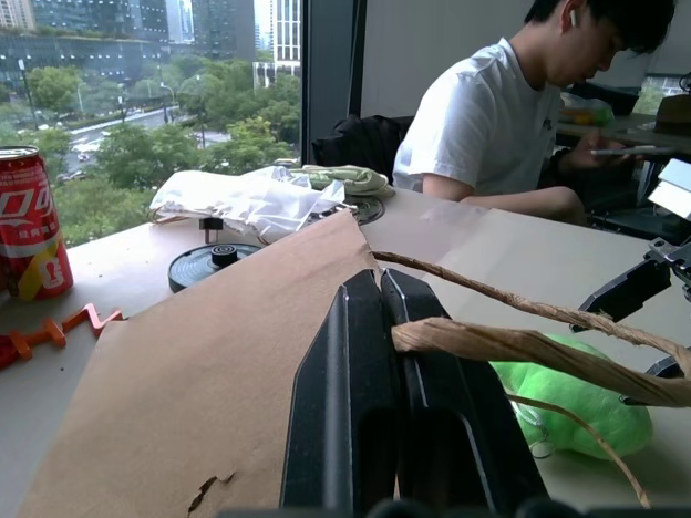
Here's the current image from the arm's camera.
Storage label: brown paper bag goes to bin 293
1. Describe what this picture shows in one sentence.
A black gripper holds the twisted handle of a brown paper bag over a pale table, with a red can, a green soft toy and someone in a white T-shirt near a window overlooking trees and city buildings.
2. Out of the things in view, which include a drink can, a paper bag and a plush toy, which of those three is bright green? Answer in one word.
Plush
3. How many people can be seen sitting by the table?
There is one person sitting by the table.
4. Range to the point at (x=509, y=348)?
2.5 inches
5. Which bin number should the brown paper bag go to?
The brown paper bag should go to bin 293.
